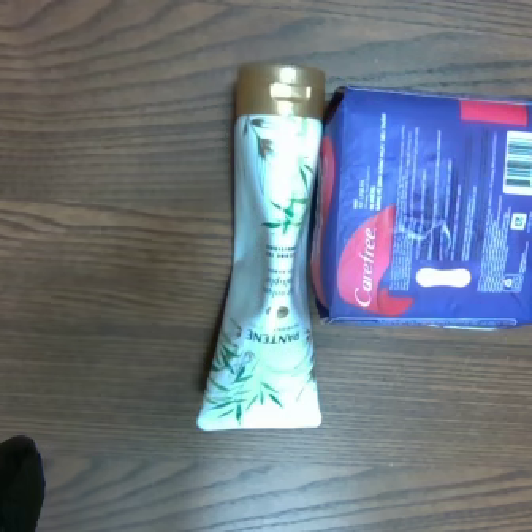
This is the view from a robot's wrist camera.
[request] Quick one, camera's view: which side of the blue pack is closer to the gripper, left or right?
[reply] Left.
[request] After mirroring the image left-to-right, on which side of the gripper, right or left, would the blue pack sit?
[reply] Left.
